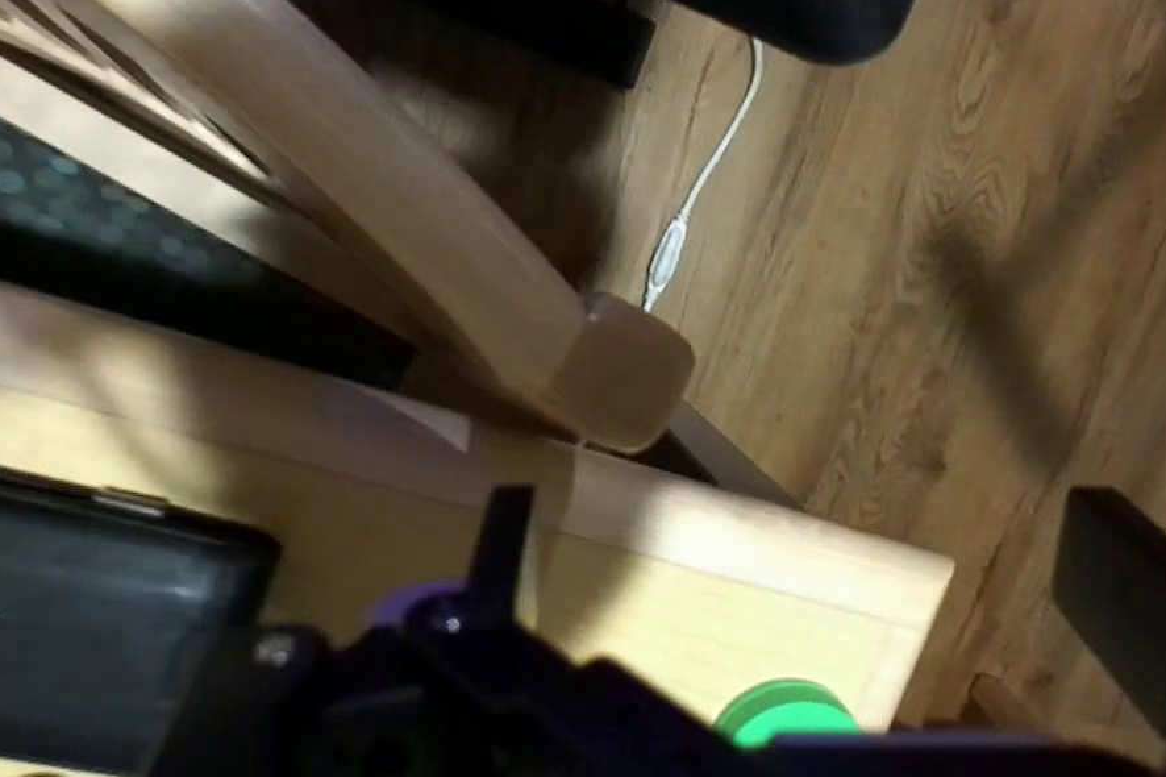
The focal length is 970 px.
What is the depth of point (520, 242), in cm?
22.1
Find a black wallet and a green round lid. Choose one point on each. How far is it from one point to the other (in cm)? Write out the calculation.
Black wallet: at (54, 590), depth: about 28.9 cm
Green round lid: at (785, 706), depth: about 35.7 cm
Offset in the image plane: about 23.7 cm
Depth offset = 35.7 - 28.9 = 6.8 cm
Distance = sqrt(offset in the image plane^2 + depth offset^2) = sqrt(23.7^2 + 6.8^2) = 24.7 cm
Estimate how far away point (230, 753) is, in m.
0.091
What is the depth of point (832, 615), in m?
0.362
